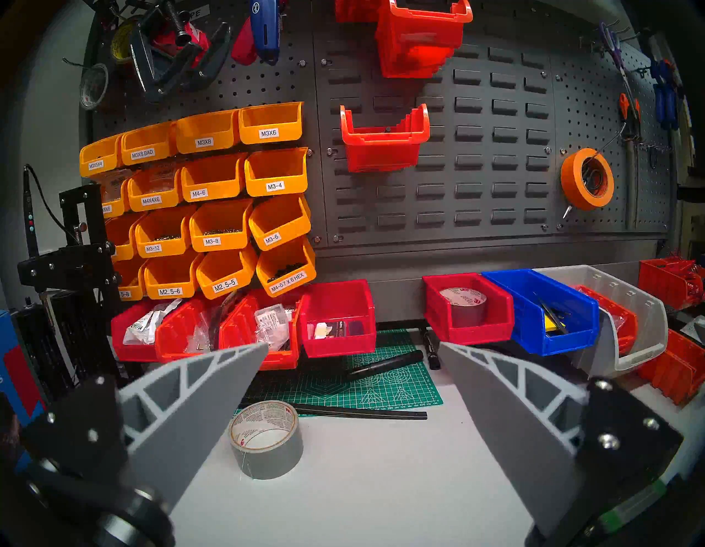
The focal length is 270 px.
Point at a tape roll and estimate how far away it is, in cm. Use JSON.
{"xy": [265, 432], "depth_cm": 34.8}
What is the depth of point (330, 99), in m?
0.428
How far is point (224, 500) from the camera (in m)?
0.255
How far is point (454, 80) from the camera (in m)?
0.424
